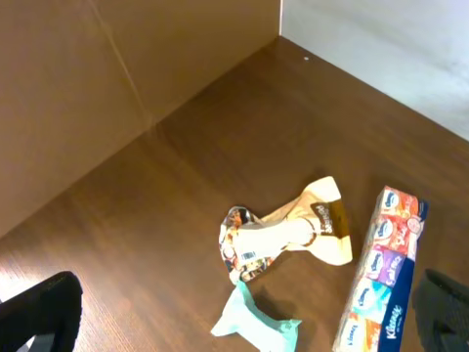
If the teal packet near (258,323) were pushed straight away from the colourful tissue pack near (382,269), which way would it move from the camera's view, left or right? left
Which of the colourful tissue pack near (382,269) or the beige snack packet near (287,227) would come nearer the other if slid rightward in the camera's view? the beige snack packet
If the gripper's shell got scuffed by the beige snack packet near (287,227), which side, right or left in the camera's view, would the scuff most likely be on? right
